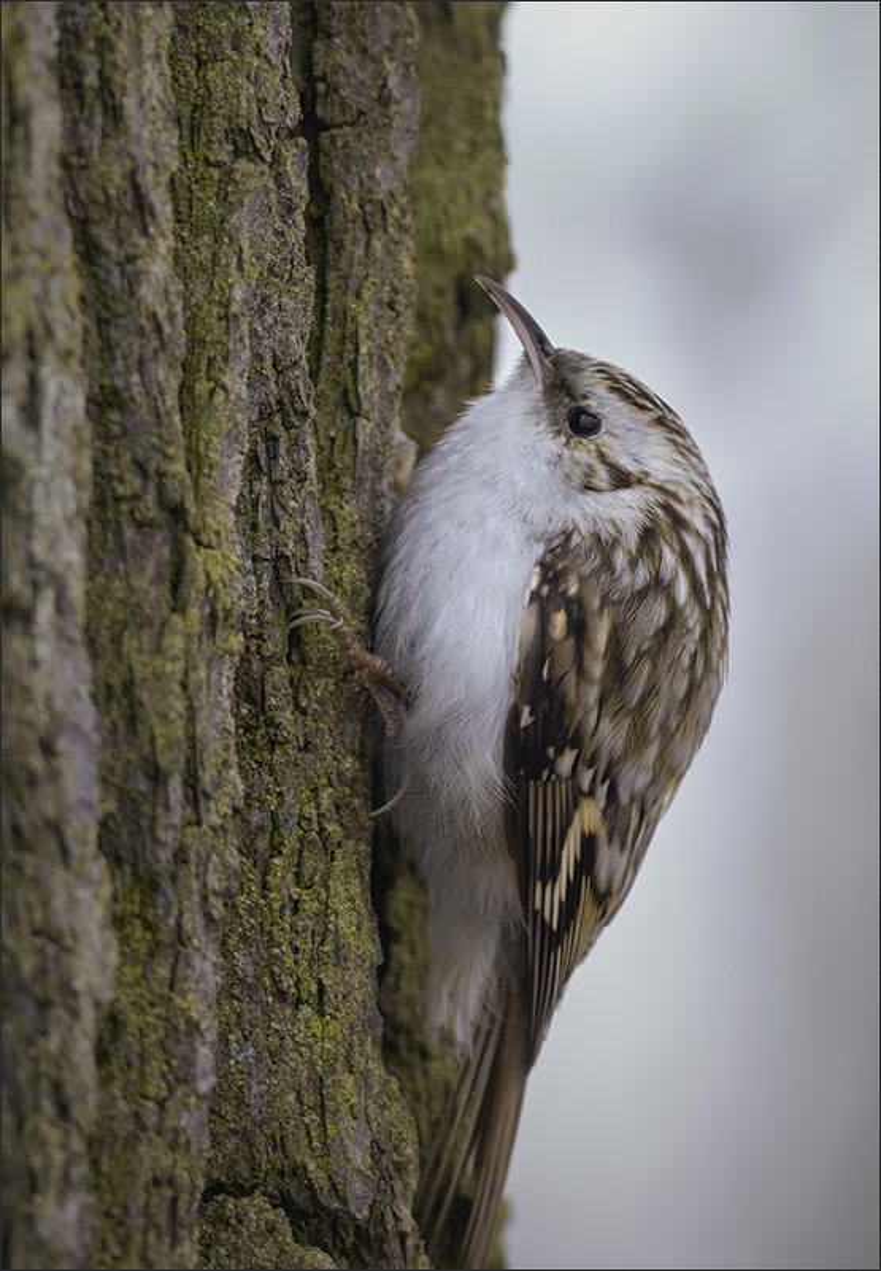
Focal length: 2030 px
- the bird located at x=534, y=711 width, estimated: 4.0 centimeters
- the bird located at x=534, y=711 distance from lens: 23.5 centimeters
